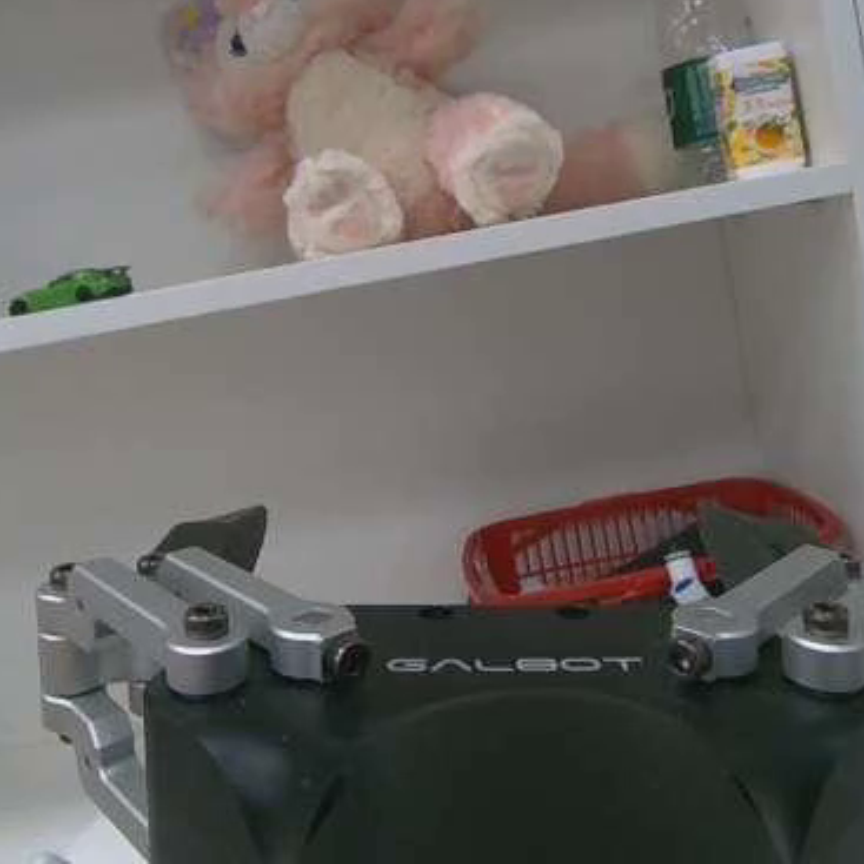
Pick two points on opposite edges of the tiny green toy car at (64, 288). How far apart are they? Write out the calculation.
Physical span: about 7.8 cm
Edge pixels: (13, 299), (128, 276)
Span in pixels = sqrt((128 - 13)^2 + (299 - 276)^2) = 117 px
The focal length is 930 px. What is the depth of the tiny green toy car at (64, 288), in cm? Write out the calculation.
Distance from the camera = focal length * physical span / span in pixels = 930 * 7.8 / 117 = 62.0 cm
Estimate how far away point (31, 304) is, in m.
0.591
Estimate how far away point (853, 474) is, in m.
0.590
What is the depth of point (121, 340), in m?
0.751
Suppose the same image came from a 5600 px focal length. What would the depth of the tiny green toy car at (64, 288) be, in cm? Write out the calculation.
Distance from the camera = focal length * physical span / span in pixels = 5600 * 7.8 / 117 = 373.3 cm
